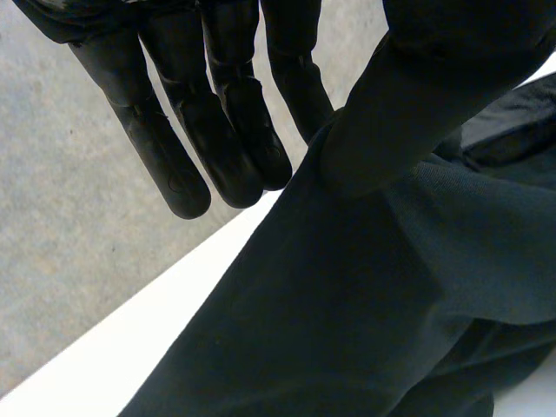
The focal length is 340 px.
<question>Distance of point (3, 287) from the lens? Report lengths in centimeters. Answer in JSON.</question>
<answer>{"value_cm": 58.4}</answer>
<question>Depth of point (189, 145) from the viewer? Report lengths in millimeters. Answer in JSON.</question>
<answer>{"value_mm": 716}</answer>
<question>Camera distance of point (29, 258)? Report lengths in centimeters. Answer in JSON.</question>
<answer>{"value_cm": 59.8}</answer>
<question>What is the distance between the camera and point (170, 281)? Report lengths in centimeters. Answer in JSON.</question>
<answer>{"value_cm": 66.1}</answer>
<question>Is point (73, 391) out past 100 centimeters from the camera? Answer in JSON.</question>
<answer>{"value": false}</answer>
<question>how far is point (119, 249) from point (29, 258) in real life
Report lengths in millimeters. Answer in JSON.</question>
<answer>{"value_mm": 145}</answer>
